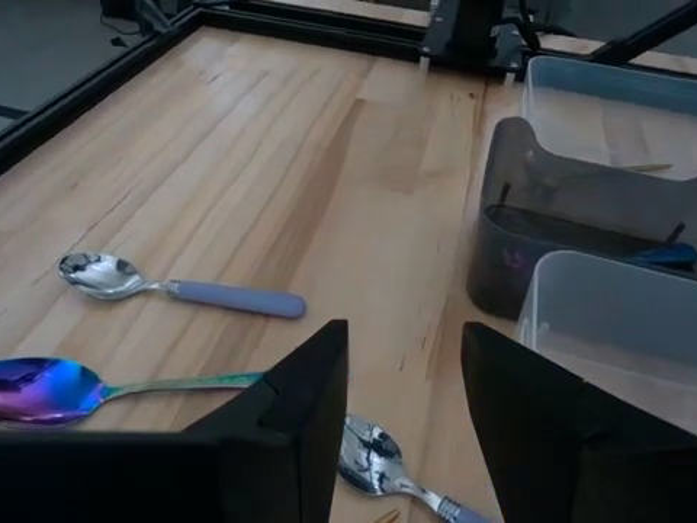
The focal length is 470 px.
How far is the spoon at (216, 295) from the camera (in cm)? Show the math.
Physical size ≈ 16.5 cm
Edges: (59, 269), (304, 310)
Size in the image = √((304 − 59)² + (310 − 269)²) = 248 px
Distance = focal length × physical size / size in the image = 470 × 16.5 / 248 = 31.3 cm
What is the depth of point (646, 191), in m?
0.371
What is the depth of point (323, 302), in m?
0.333
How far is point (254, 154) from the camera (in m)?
0.446
